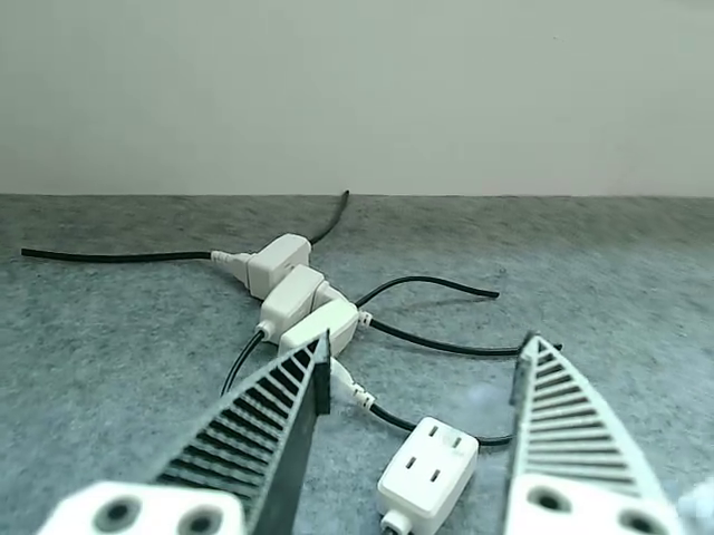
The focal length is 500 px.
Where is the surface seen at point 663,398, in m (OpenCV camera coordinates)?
(0.184, 0.078, 0.303)

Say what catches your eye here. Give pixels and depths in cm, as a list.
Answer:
- pale wall (357, 90): 43.6 cm
- white outlet socket (430, 469): 22.2 cm

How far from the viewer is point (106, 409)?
9.93 inches

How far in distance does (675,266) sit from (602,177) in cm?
14.4

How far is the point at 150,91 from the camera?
40.0 centimetres

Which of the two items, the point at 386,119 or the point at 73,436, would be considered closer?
the point at 73,436

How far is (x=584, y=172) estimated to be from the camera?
535 mm

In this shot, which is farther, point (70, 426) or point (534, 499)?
point (70, 426)

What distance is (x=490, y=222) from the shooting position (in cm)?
47.2

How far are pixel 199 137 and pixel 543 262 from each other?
12.18 inches

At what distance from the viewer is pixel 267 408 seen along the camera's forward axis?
0.326 feet

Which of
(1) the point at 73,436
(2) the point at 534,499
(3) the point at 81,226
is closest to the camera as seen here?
(2) the point at 534,499

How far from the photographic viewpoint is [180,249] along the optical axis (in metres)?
0.377

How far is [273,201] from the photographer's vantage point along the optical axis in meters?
0.456

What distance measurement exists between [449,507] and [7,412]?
0.703ft

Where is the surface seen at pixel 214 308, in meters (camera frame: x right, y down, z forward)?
(-0.092, 0.026, 0.326)

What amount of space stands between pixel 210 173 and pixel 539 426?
0.408 m

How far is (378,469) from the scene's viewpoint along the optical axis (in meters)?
0.242
